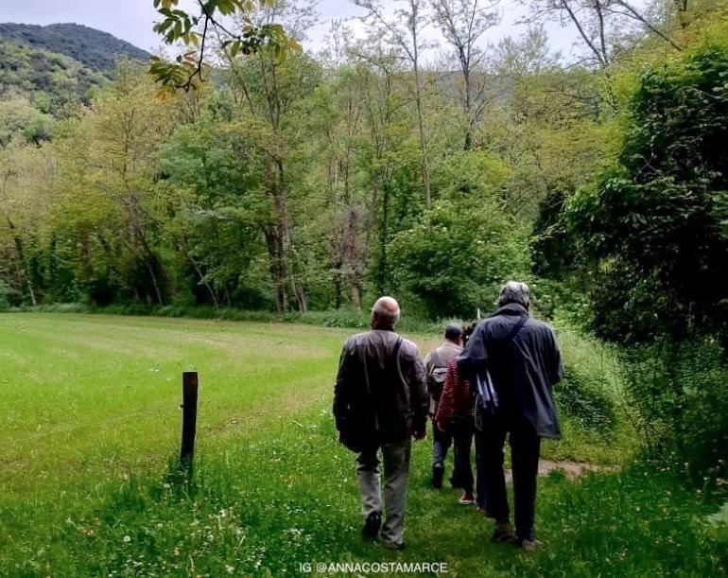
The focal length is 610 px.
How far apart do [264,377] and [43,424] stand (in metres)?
5.69

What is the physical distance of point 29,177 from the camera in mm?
49688

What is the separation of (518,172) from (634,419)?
90.6ft

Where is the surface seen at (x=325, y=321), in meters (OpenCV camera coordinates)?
(-1.98, 1.66, 31.77)

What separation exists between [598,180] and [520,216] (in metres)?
30.8

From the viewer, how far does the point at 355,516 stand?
570 cm

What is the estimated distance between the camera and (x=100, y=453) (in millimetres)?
8203

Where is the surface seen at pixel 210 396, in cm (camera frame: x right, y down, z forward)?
(-318, 223, 1272)

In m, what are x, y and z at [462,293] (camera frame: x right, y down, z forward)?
(4.21, 0.20, 26.16)

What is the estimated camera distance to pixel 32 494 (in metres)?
6.36

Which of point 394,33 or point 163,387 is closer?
point 163,387

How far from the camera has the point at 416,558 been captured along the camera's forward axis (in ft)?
16.0

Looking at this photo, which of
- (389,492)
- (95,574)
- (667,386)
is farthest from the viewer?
(667,386)

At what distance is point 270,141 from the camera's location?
32.8 m

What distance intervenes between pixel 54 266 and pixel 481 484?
55.1 metres

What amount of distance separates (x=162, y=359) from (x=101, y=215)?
80.9 feet

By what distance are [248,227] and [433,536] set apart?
106 feet

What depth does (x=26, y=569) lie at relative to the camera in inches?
169

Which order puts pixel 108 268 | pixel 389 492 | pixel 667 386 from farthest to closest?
pixel 108 268 > pixel 667 386 > pixel 389 492

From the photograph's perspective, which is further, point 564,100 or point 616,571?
point 564,100

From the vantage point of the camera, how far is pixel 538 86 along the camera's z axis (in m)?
27.6

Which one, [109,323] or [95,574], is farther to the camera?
[109,323]

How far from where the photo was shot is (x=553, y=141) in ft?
86.0
